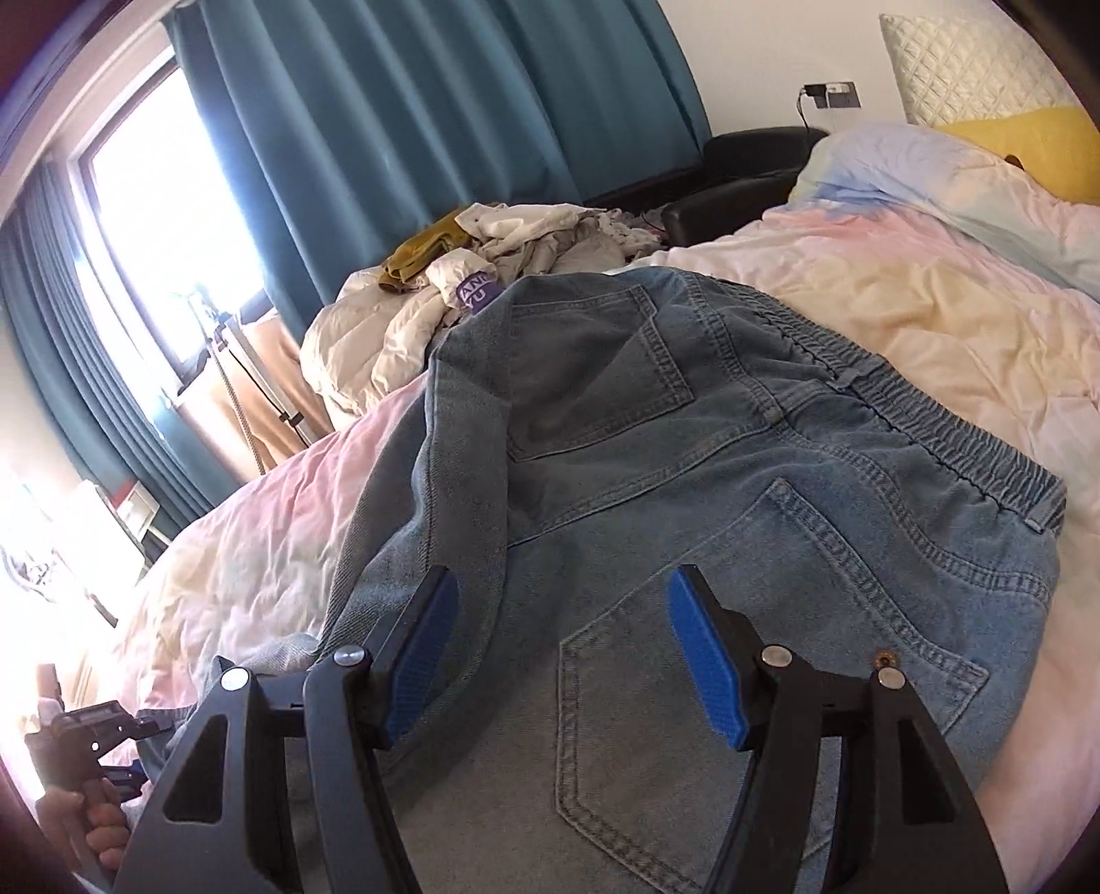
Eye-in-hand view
Operator: Checking: how far is the back pocket at (593, 367) from the jeans at (597, 436)? Give it in cm. Tell me briefly.
Robot: Close to 5.7 cm.
Operator: How far is the back pocket at (593, 367) from me, looking through this camera? Give it in cm. Tell me briefly.
Robot: Depth: 30.3 cm.
Operator: In this image, is the back pocket at (593, 367) narrower than 5 cm? Reply YES or NO.
Robot: NO
Operator: What's the z-distance of the jeans at (597, 436) from the camera? Give it in cm. Tell me briefly.
Robot: Depth: 28.0 cm.
